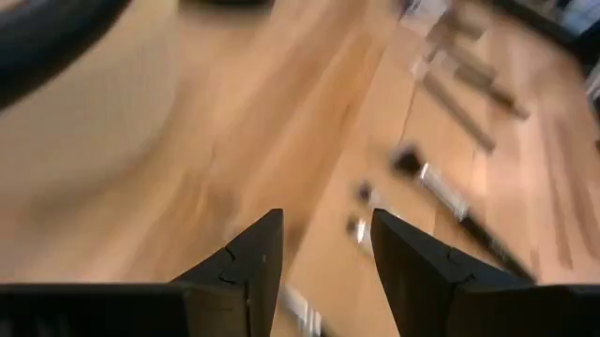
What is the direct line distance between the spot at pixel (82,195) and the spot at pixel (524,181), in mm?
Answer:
Approx. 370 mm
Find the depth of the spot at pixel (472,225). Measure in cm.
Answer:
Approx. 24.4 cm
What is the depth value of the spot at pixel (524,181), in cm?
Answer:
Approx. 30.3 cm
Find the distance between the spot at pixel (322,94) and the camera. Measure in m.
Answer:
Approx. 0.265 m
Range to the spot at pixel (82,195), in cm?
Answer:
Approx. 16.2 cm
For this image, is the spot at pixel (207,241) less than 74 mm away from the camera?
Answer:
No
